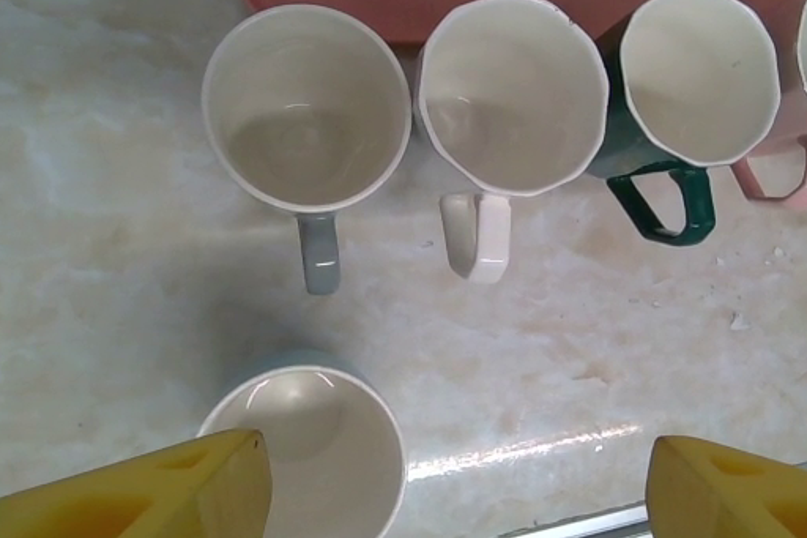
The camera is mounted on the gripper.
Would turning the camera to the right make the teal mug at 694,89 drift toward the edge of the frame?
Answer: No.
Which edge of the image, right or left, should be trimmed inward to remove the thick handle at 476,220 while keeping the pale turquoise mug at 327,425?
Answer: Right.
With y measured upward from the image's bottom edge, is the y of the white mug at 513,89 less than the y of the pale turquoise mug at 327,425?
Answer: No.
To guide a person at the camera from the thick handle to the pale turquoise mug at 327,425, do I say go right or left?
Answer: Left.
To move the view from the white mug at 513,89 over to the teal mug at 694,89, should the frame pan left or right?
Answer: Right.
